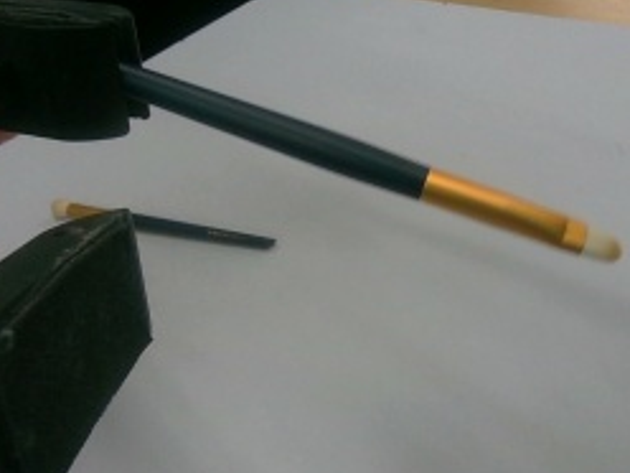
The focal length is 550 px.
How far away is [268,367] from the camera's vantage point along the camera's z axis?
8.71 inches

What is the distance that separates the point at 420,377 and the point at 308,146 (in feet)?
0.381

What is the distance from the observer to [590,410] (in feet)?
0.557

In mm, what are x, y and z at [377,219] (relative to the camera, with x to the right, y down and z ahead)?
(30, -8, 264)

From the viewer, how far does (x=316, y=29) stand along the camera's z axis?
44.5cm

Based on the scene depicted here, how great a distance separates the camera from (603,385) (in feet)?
0.571

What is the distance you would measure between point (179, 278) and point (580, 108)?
22.6 centimetres

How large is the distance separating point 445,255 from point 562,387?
77 millimetres

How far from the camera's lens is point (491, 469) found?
167mm

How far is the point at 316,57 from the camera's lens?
41.0cm

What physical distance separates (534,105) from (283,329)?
0.186 m

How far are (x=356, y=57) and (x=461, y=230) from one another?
0.198m

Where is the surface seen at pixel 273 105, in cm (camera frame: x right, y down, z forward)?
(-2.7, -8.7, 37.4)

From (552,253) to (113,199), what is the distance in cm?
25.1

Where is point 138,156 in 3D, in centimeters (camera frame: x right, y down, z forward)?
(-11.3, -5.2, 37.4)

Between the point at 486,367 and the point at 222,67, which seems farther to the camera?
the point at 222,67

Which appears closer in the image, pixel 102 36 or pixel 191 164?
pixel 102 36

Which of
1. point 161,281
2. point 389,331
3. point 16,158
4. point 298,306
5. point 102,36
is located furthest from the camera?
point 16,158

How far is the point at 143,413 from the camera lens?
224 mm

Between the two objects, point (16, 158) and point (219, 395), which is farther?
point (16, 158)

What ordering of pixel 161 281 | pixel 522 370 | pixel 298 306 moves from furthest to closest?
pixel 161 281 > pixel 298 306 > pixel 522 370

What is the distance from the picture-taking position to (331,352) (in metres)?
0.218

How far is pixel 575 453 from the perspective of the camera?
0.162 meters
